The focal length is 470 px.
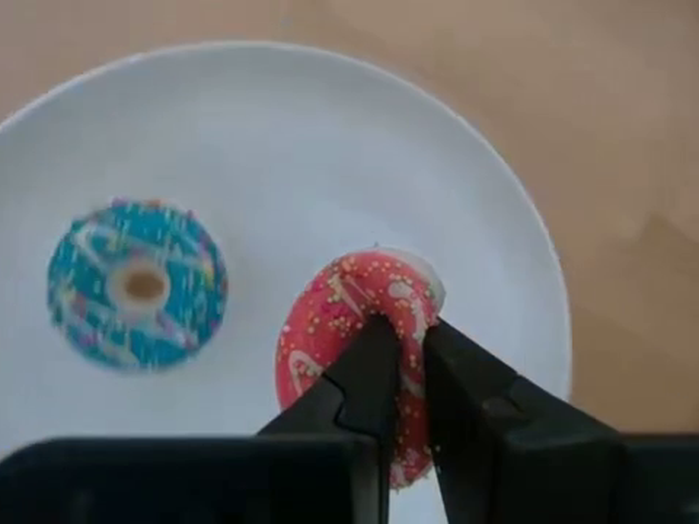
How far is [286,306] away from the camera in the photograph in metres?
0.148

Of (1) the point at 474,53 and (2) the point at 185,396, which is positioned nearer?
(2) the point at 185,396

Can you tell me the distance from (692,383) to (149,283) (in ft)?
0.746

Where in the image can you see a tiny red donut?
[350,328]

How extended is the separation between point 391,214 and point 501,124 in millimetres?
60

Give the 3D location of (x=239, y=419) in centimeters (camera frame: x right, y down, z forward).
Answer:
(-3.5, 5.0, 15.1)

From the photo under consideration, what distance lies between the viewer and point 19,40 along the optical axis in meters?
0.141

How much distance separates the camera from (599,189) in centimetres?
18.4

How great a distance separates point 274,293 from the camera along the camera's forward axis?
0.146 meters

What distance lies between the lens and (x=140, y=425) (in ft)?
0.477

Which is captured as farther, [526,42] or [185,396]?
[526,42]

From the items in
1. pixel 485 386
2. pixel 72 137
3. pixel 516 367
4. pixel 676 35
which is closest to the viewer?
pixel 485 386

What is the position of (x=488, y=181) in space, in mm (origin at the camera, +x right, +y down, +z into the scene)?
(45, -26, 151)

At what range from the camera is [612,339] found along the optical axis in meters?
0.194

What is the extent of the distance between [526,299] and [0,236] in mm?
159

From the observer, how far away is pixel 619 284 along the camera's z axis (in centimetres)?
19.2

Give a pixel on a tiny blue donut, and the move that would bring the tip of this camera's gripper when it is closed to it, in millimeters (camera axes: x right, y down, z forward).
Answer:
[136, 284], offset (-74, -12, 27)

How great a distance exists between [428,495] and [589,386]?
0.085 meters

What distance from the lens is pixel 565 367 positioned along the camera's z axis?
0.535 ft
